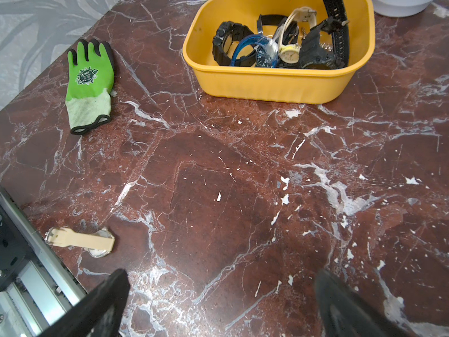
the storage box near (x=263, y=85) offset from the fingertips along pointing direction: 21.6cm
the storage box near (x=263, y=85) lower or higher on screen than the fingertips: higher
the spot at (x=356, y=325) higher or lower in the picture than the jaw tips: lower
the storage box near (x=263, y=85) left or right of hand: right
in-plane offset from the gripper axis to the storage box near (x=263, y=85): right by 5.6cm / up by 6.8cm
